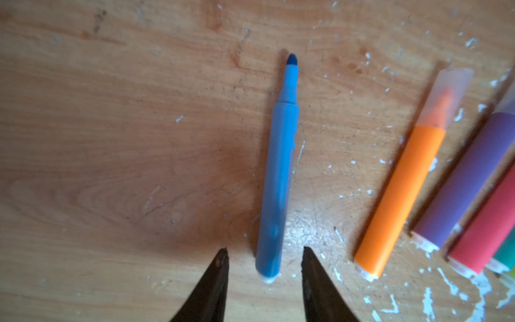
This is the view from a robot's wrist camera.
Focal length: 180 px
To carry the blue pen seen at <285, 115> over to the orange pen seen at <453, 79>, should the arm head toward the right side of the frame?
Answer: yes
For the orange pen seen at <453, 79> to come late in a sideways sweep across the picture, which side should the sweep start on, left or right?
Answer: left
